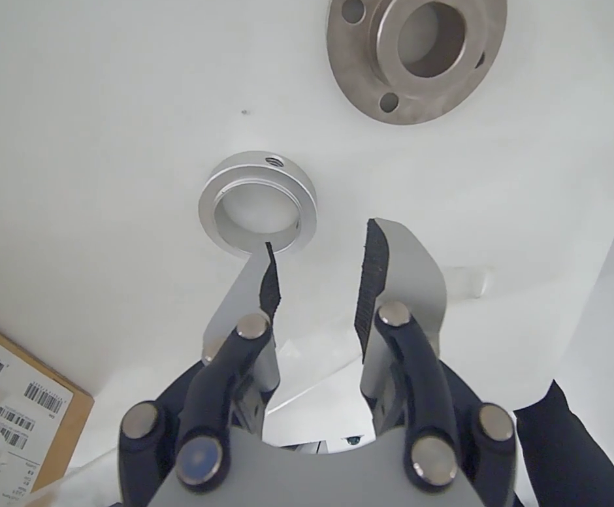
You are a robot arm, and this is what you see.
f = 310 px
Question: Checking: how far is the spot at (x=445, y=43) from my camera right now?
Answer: 80 mm

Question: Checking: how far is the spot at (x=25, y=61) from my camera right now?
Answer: 100 mm

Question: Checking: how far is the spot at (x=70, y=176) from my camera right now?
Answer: 133 mm

